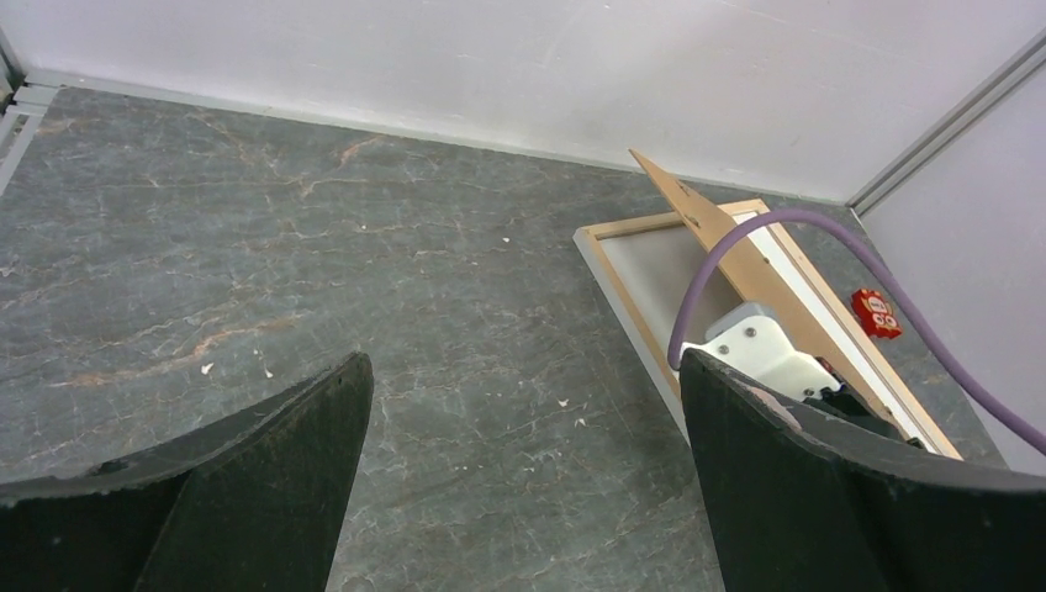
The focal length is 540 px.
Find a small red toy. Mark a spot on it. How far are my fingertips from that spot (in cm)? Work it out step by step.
Where the fingertips would meet: at (524, 364), depth ≈ 14.9 cm
Small red toy: at (873, 308), depth ≈ 73.5 cm
Ahead = object depth - fingertip depth = 73.5 - 14.9 = 58.6 cm
Right of the fingertips ≈ 47.8 cm
Down from the fingertips ≈ -0.3 cm
Straight-line distance = √(ahead² + right² + down²) = √(58.6² + 47.8² + (-0.3)²) = 75.6 cm
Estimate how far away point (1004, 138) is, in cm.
73.7
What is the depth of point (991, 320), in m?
0.736
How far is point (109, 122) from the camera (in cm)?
53.5
